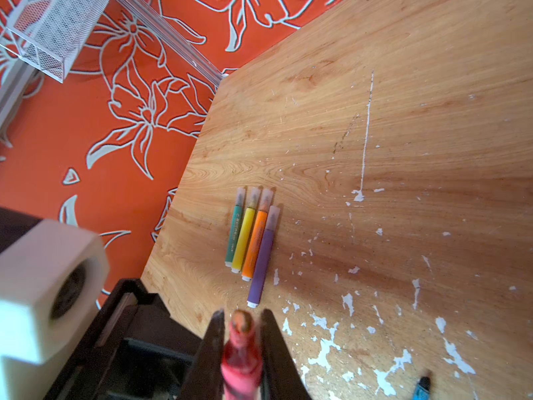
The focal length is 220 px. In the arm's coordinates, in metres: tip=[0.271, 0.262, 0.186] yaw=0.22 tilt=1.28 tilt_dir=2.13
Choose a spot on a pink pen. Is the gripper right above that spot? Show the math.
Pink pen: pixel (242, 363)
Spot straight below the gripper: (393, 347)
Error right in the image ≈ 0.019 m (measured in the arm's xy plane; from this camera angle, the point appears left of the landing spot)
Error up in the image ≈ -0.015 m
Image right, in the arm's axes = (cos(yaw), sin(yaw)) = (cos(0.22), sin(0.22)) = (0.976, 0.218)
Image up, in the arm's axes = (-sin(yaw), cos(yaw)) = (-0.218, 0.976)
Move = error right × image right + error up × image up = 0.019 × (0.976, 0.218) + (-0.015) × (-0.218, 0.976) = (0.022, -0.010) m
Target = tip + move = (0.271, 0.262) + (0.022, -0.010) = (0.293, 0.252) m
Length of the move = √(0.022² + (-0.010)²) = 0.024 m
Lined up (within 0.02 m)? 0.024 ≥ 0.02, so no
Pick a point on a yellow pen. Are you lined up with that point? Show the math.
Yellow pen: pixel (249, 215)
Spot straight below the gripper: (393, 347)
Error right in the image ≈ -0.147 m
Error up in the image ≈ 0.182 m
Image right, in the arm's axes = (cos(yaw), sin(yaw)) = (cos(0.22), sin(0.22)) = (0.976, 0.218)
Image up, in the arm's axes = (-sin(yaw), cos(yaw)) = (-0.218, 0.976)
Move = error right × image right + error up × image up = -0.147 × (0.976, 0.218) + 0.182 × (-0.218, 0.976) = (-0.183, 0.146) m
Target = tip + move = (0.271, 0.262) + (-0.183, 0.146) = (0.088, 0.408) m
Length of the move = √((-0.183)² + 0.146²) = 0.234 m
Lined up (within 0.02 m)? 0.234 ≥ 0.02, so no
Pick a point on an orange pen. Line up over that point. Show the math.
Orange pen: pixel (266, 196)
Spot straight below the gripper: (393, 347)
Error right in the image ≈ -0.108 m
Error up in the image ≈ 0.198 m
Image right, in the arm's axes = (cos(yaw), sin(yaw)) = (cos(0.22), sin(0.22)) = (0.976, 0.218)
Image up, in the arm's axes = (-sin(yaw), cos(yaw)) = (-0.218, 0.976)
Move = error right × image right + error up × image up = -0.108 × (0.976, 0.218) + 0.198 × (-0.218, 0.976) = (-0.149, 0.170) m
Target = tip + move = (0.271, 0.262) + (-0.149, 0.170) = (0.122, 0.432) m
Length of the move = √((-0.149)² + 0.170²) = 0.226 m
Lined up already (within 0.02 m)? 0.226 ≥ 0.02, so no
